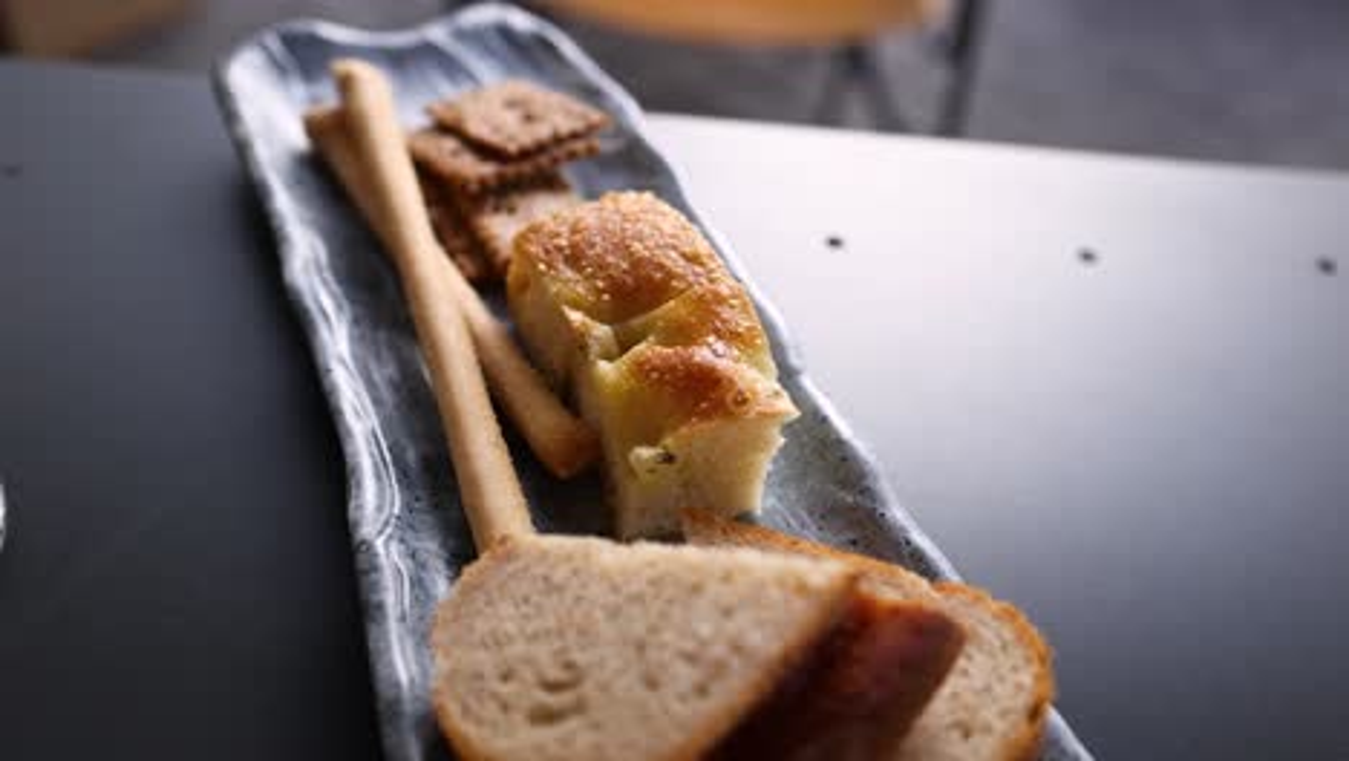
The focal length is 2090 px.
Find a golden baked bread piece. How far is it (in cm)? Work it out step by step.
Pixel: (652, 355)
Endpoints: (575, 208), (736, 514)
Size in pixels = sqrt((736 - 575)**2 + (514 - 208)**2) = 346 px
Physical size ~ 7.7 cm
Distance = focal length * physical size / size in pixels = 2090 * 7.7 / 346 = 46.5 cm
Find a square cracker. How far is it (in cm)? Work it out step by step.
Pixel: (485, 165)
Endpoints: (413, 157), (598, 151)
Size in pixels = sqrt((598 - 413)**2 + (157 - 151)**2) = 185 px
Physical size ~ 4.8 cm
Distance = focal length * physical size / size in pixels = 2090 * 4.8 / 185 = 54.2 cm
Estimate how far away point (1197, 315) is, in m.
0.550
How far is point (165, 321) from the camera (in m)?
0.503
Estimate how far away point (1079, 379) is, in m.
0.521
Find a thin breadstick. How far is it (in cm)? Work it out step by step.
Pixel: (430, 312)
Endpoints: (350, 59), (505, 531)
Size in pixels = sqrt((505 - 350)**2 + (531 - 59)**2) = 497 px
Physical size ~ 11.7 cm
Distance = focal length * physical size / size in pixels = 2090 * 11.7 / 497 = 49.2 cm
